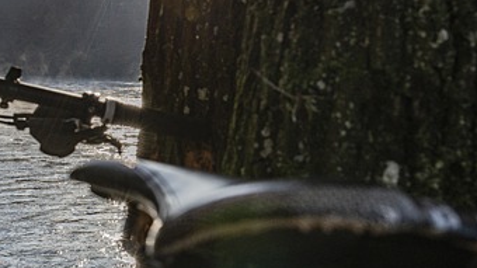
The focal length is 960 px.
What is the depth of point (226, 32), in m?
0.992
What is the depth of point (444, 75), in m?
0.794
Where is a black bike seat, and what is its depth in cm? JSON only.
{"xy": [307, 229], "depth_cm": 54.3}
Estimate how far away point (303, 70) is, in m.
0.852
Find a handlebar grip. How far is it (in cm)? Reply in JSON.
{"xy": [157, 121], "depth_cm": 99.3}
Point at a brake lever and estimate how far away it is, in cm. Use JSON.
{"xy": [62, 132], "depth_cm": 106.2}
